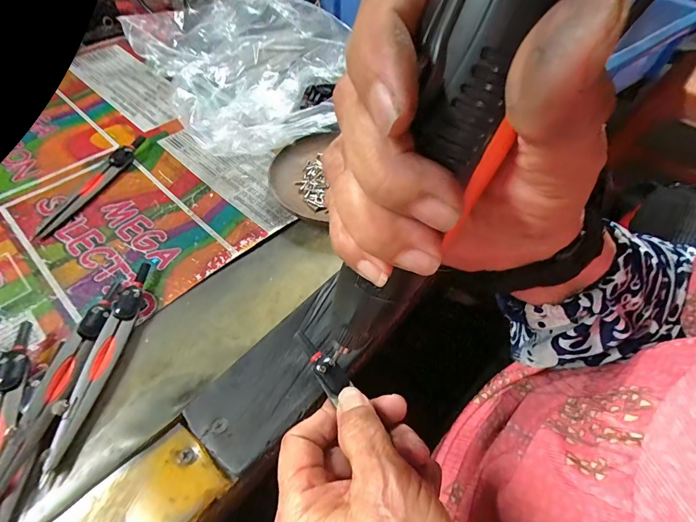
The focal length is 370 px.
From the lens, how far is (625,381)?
192 millimetres

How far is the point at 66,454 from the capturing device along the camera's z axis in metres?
0.19

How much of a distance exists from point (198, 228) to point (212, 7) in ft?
1.12

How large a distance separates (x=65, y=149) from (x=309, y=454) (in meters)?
0.36

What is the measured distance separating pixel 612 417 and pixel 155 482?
0.23 m

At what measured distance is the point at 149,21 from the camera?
0.43 m

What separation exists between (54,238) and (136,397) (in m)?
0.16

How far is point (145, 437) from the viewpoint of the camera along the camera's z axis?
19.4 cm

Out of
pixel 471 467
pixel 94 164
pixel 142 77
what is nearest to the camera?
pixel 471 467

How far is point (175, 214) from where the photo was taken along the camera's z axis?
0.30 meters

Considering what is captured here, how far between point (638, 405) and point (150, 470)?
239mm

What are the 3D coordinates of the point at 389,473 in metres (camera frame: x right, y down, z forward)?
(0.017, 0.085, 0.147)

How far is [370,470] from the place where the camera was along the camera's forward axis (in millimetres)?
151

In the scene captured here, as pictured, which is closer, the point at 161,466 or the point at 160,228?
the point at 161,466

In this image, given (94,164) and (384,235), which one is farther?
(94,164)

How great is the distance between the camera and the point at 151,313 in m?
0.24

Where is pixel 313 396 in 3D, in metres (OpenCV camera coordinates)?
(-0.019, 0.076, 0.206)

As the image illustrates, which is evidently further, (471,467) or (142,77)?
(142,77)

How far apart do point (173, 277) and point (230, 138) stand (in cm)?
13.4

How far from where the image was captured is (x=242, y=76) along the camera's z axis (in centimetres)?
43.4

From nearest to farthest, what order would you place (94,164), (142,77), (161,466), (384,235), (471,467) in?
(384,235) < (161,466) < (471,467) < (94,164) < (142,77)

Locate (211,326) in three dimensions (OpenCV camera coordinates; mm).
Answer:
(-89, 43, 240)

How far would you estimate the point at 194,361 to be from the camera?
22.4 cm
